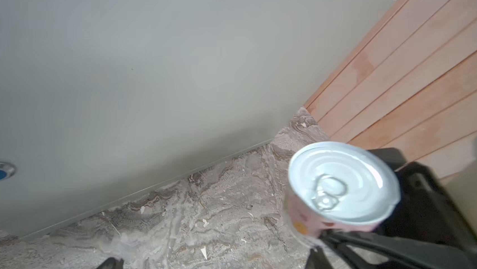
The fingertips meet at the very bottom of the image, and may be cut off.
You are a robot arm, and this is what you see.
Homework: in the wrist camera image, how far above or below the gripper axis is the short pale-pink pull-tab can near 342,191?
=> up 1 millimeter
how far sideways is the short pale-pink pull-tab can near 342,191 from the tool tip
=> right 103 millimeters
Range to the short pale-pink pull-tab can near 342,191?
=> 145 millimeters
